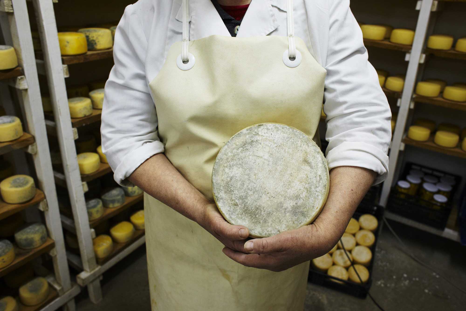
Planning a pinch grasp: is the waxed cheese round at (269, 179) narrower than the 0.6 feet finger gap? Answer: no
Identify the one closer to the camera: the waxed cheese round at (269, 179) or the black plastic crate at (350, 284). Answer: Going with the waxed cheese round.
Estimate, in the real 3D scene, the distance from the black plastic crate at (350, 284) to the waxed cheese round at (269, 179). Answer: About 4.1 feet apart.
